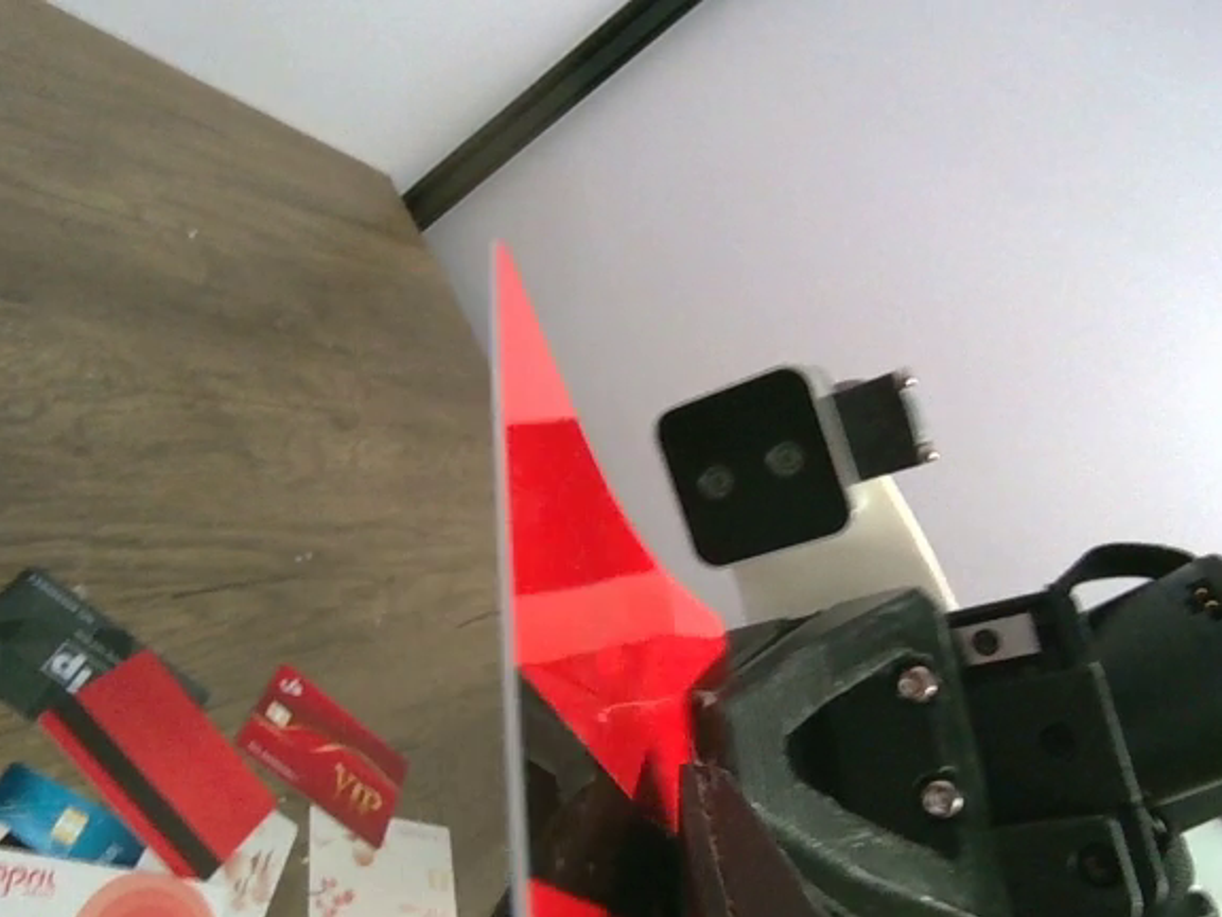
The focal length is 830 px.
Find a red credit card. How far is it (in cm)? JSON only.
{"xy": [298, 733], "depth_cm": 38.4}
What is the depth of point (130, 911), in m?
0.284
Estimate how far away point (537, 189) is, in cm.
83.5
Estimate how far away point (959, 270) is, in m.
0.698
